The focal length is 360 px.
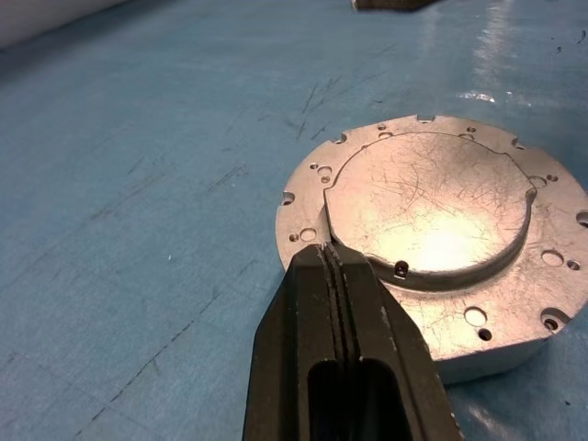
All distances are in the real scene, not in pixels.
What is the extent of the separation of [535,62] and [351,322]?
0.781 feet

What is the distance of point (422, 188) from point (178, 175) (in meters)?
0.12

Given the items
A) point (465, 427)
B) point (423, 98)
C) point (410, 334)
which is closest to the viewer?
point (410, 334)

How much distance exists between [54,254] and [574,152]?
236 mm

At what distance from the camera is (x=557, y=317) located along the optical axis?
86mm

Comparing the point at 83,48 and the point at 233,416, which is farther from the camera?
the point at 83,48

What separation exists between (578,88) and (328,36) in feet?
0.56

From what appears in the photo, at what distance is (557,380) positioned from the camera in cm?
10.2

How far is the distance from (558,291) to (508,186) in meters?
0.03

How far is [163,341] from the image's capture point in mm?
121

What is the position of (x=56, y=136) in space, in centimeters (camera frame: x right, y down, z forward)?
(-15.0, -5.5, 22.6)

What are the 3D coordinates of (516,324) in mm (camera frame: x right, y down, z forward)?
(54, 25, 86)

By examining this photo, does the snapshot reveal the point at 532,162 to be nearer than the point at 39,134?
Yes

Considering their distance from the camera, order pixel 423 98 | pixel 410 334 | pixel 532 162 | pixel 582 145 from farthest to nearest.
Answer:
pixel 423 98
pixel 582 145
pixel 532 162
pixel 410 334

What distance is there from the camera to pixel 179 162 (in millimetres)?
193

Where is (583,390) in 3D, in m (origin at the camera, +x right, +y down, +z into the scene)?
(0.082, 0.047, 0.100)

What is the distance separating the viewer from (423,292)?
0.313 ft

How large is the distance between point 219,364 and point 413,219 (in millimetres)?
75

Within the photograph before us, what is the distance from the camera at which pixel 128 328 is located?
0.408 ft

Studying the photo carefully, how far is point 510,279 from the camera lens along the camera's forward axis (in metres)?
0.09

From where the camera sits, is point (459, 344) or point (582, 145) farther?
point (582, 145)

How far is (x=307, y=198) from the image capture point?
12.6 cm

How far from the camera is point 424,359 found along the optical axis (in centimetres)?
6.1
